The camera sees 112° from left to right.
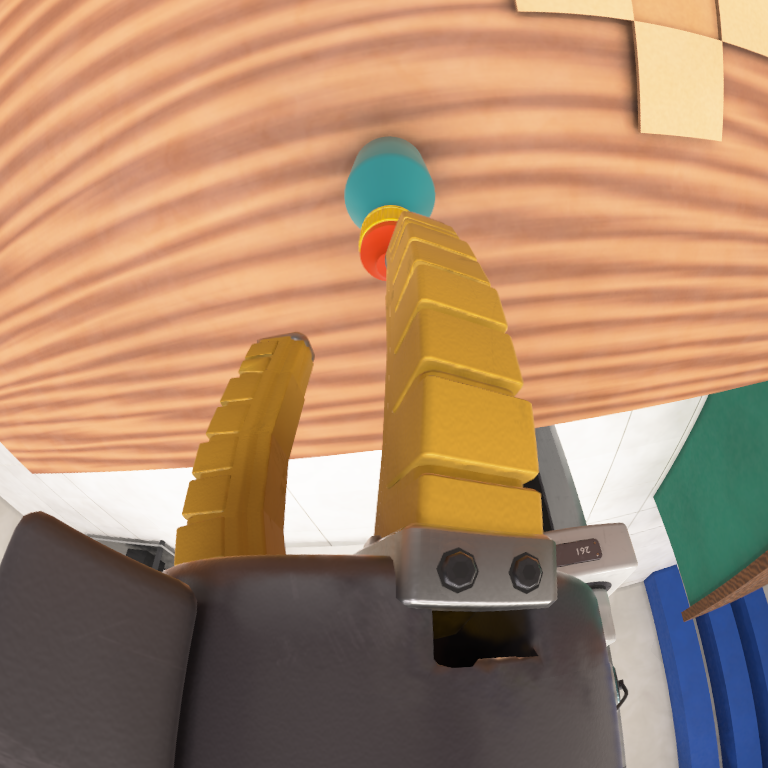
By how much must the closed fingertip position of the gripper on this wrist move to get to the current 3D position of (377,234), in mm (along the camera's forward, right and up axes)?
(10, -1, 44)

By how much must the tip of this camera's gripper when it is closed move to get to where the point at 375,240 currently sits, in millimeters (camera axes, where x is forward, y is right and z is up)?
(10, -2, 41)

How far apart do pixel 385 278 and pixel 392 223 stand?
0.024 meters

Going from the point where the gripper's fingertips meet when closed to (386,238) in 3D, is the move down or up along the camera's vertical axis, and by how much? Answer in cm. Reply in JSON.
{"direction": "up", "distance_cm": 4.2}

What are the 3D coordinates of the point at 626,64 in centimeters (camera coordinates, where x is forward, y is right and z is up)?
(20.3, 19.8, 26.1)

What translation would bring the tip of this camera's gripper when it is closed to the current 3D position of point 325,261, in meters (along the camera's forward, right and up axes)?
(0.205, -0.052, 0.095)

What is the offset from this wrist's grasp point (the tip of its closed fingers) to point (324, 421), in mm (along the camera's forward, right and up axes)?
(354, -74, -64)

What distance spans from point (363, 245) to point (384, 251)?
12 millimetres

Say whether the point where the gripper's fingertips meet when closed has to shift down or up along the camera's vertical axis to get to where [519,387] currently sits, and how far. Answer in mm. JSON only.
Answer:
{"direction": "down", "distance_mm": 17}

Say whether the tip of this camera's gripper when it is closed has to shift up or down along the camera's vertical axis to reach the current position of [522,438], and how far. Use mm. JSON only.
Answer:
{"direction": "down", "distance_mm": 23}

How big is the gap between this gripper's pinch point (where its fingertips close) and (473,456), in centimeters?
9.8

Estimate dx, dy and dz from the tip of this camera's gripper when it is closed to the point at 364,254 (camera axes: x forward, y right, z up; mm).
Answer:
(16, -6, 37)

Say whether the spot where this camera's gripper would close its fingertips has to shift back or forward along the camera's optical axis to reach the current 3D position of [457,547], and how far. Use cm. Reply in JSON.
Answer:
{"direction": "back", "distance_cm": 10.2}

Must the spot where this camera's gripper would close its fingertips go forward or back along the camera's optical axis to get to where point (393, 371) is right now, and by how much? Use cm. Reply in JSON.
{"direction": "back", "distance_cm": 7.2}

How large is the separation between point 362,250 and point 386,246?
0.040ft

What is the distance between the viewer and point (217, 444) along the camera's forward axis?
4.17 inches

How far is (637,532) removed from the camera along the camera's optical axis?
2.657 meters

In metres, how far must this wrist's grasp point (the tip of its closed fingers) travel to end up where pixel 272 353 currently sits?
0.038

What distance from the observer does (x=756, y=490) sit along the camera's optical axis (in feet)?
3.831

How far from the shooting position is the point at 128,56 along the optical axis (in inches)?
7.73
